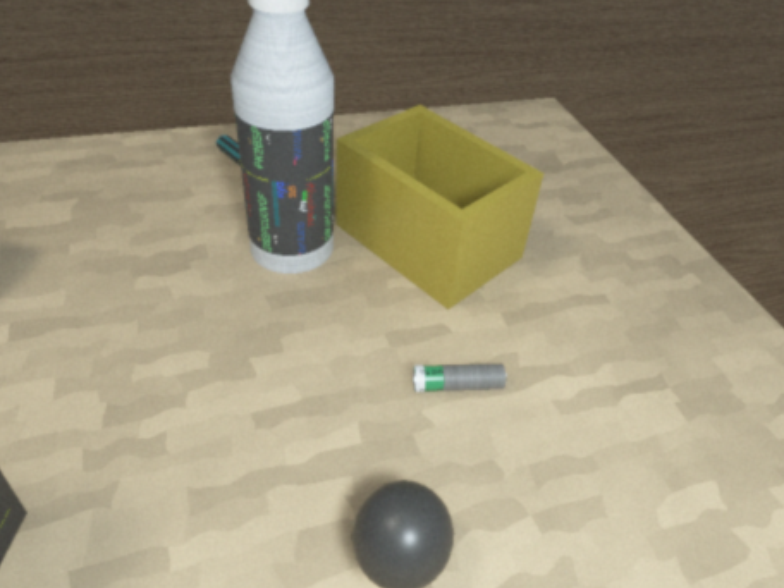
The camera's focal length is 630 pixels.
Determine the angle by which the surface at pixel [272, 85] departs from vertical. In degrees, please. 23
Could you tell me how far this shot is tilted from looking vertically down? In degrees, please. 45
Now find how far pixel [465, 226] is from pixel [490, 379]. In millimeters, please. 86
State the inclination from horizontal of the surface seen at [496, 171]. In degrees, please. 90
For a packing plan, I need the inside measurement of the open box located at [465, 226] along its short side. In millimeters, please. 62
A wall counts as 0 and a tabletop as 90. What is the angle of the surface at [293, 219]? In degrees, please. 0
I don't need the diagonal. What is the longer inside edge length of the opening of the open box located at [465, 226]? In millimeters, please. 95
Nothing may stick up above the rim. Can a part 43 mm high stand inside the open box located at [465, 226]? Yes
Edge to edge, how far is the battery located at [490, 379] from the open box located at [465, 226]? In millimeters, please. 50
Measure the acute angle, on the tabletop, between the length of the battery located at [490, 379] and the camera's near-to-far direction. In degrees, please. 83
